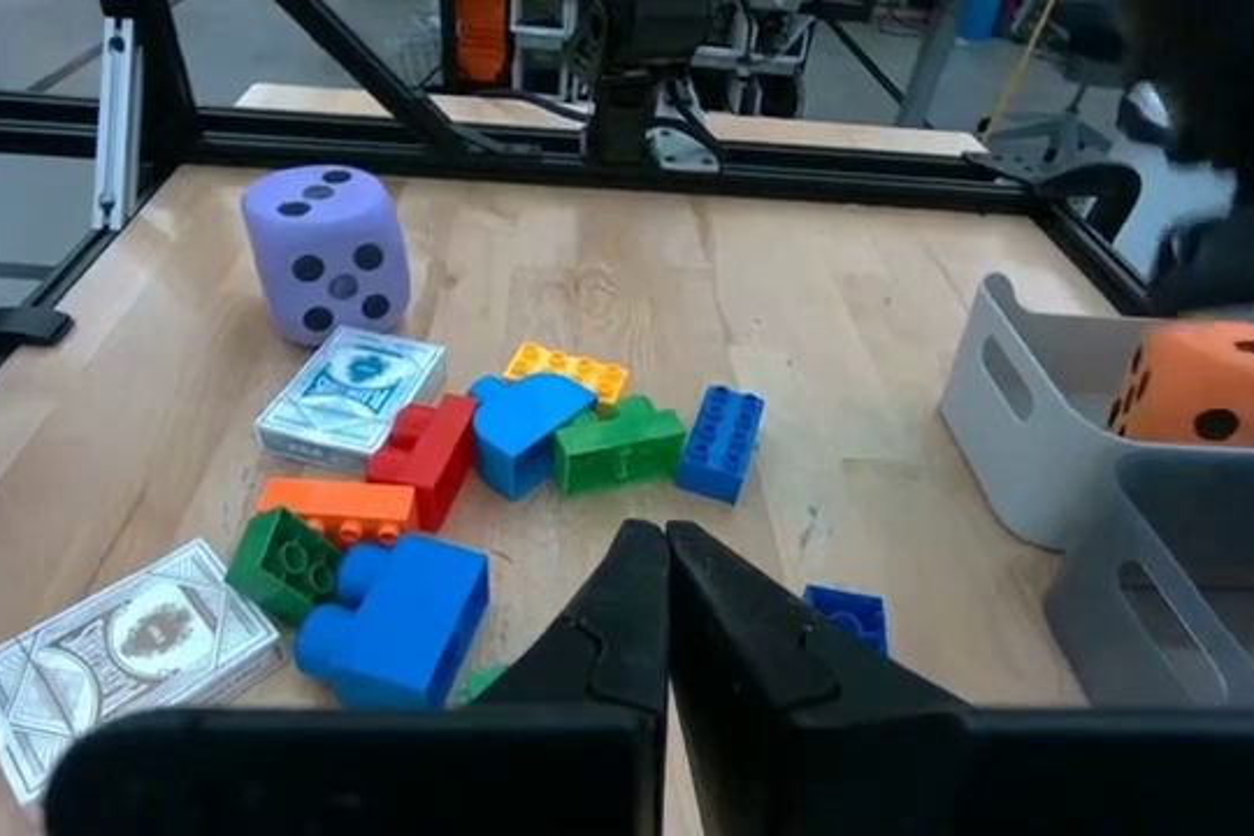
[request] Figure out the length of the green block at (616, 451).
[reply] Approximately 0.065m.
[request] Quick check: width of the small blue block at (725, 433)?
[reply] About 0.032m.
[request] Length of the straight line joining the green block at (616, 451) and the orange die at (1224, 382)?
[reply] It's about 0.292m.
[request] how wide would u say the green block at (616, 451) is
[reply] I'd say 0.036m.
